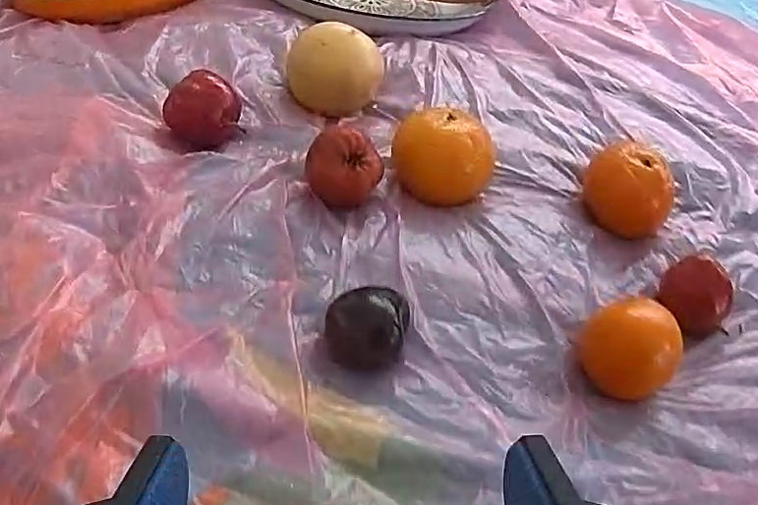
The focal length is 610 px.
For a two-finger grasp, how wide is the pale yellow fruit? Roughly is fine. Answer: 50 mm
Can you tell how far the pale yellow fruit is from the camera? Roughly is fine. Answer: 287 mm
